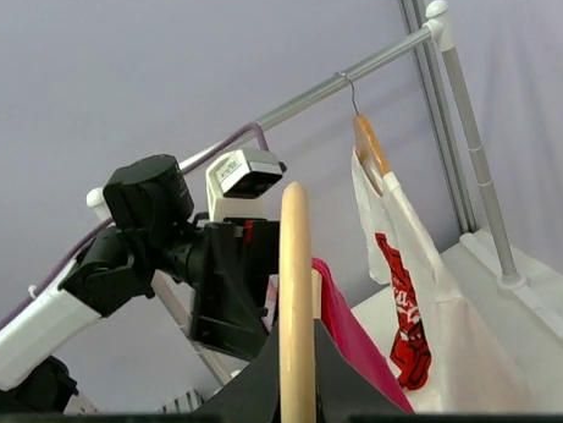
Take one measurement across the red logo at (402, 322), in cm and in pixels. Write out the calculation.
True size ~ 27.5 cm
Endpoints: (379, 233), (419, 388)
Size in the image = sqrt((419 - 379)**2 + (388 - 233)**2) = 160 px
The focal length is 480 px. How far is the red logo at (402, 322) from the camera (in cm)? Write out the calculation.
Depth = focal length * true size / size in the image = 480 * 27.5 / 160 = 82.5 cm
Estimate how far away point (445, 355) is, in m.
0.563
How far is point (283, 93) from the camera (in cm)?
83.9
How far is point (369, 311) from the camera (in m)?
1.036
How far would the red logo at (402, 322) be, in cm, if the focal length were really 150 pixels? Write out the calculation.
Depth = focal length * true size / size in the image = 150 * 27.5 / 160 = 25.8 cm
